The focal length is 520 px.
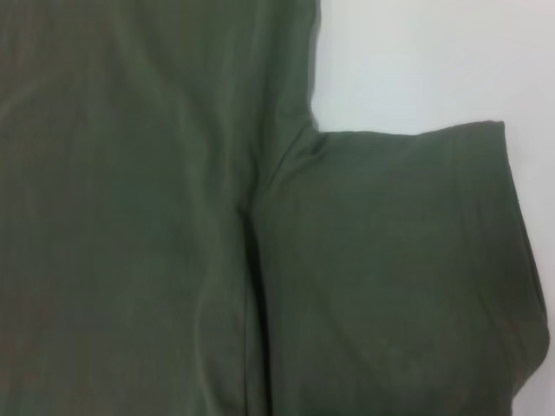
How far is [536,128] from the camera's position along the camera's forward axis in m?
0.234

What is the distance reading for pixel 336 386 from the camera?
217 millimetres

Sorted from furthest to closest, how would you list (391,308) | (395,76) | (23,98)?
(23,98) > (395,76) > (391,308)

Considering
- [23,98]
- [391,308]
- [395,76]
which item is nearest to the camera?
[391,308]

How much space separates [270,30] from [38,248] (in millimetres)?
172

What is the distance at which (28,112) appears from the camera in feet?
1.078

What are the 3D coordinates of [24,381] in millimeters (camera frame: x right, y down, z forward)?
(-124, 83, 255)

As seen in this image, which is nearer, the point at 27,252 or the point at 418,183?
the point at 418,183

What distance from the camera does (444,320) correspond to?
215 millimetres

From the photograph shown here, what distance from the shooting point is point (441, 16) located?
26.7cm

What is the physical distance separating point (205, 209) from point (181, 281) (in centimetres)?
3.7

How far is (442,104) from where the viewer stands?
25.0cm

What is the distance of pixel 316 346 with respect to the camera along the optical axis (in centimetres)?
22.5

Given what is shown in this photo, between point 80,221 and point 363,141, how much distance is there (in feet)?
0.512

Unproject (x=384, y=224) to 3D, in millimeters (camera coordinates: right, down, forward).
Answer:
(47, 7, 241)

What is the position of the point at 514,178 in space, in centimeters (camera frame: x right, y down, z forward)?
(10.1, -1.4, 23.1)

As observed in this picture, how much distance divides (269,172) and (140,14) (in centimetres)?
15.0

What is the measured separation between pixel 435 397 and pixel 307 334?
0.186 ft

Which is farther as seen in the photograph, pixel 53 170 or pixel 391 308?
pixel 53 170

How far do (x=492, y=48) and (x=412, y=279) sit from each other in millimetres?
118

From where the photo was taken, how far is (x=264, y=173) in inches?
10.14

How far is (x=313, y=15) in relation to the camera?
0.288 metres
